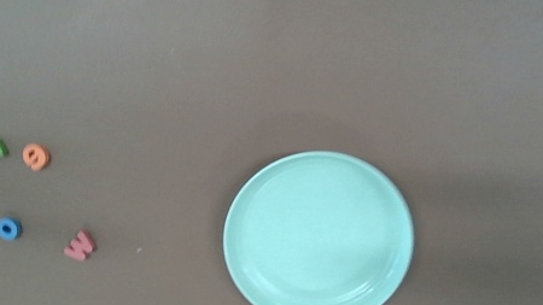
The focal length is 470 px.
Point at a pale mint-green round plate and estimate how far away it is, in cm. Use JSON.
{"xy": [317, 236], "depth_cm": 51.1}
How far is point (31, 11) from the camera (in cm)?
47.2
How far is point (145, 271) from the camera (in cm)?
54.4
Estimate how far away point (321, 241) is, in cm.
51.2
